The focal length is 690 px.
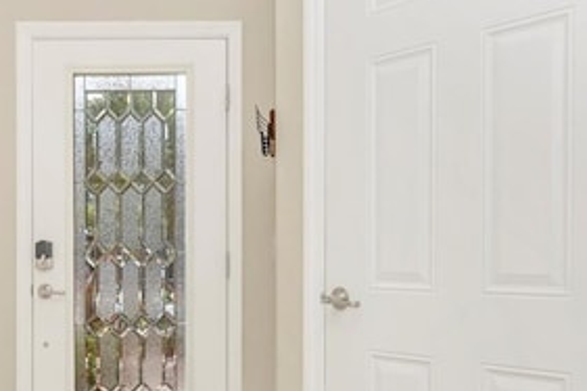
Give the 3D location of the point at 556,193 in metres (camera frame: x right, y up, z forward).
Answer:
(0.57, 0.00, 1.47)

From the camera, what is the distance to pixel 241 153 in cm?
291

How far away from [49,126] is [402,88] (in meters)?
1.76

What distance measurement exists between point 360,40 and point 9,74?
1757 millimetres

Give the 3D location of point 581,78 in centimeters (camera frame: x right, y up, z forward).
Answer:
(61, 24, 143)

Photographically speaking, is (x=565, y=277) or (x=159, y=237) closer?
(x=565, y=277)

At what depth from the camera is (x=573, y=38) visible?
1.45 m

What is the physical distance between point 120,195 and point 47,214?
0.31 m

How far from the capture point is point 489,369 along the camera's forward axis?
1553mm

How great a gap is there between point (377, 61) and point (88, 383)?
1918 millimetres

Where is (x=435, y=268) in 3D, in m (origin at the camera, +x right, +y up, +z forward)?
(0.35, -0.18, 1.67)

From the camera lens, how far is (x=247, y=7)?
2.97m

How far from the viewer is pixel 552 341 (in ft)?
4.75

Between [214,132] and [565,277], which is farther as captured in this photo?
[214,132]

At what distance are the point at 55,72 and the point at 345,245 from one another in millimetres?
1714

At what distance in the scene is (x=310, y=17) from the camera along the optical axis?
197 centimetres

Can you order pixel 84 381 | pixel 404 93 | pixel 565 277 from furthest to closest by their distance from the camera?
1. pixel 84 381
2. pixel 404 93
3. pixel 565 277

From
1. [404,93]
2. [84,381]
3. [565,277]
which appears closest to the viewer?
[565,277]

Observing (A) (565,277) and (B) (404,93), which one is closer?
(A) (565,277)

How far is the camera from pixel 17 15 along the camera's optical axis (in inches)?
118

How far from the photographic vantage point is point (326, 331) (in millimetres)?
1913

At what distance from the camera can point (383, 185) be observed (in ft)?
5.91

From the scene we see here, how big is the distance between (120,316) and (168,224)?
44 cm
